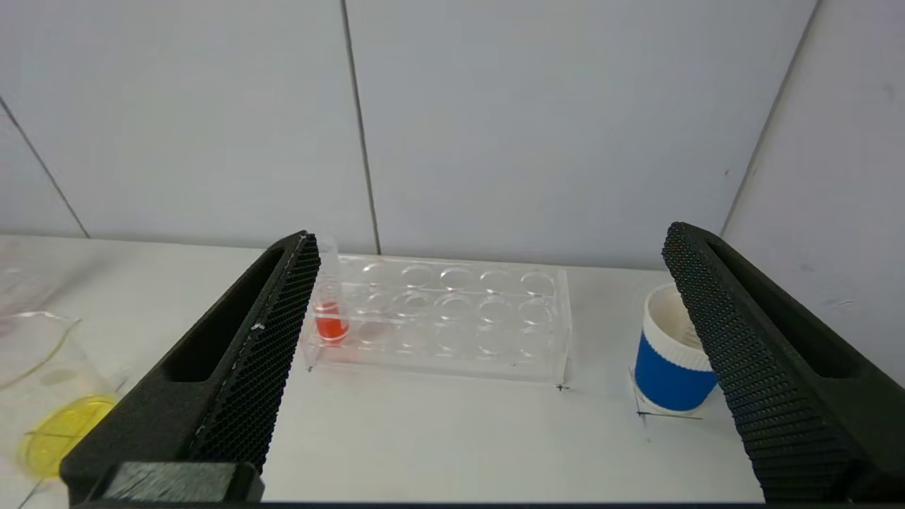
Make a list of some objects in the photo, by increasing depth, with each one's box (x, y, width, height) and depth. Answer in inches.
clear container with yellow liquid: [0, 312, 118, 166]; 12.7 in
blue and white cup: [634, 283, 82, 131]; 13.6 in
clear plastic container: [300, 247, 271, 137]; 17.6 in

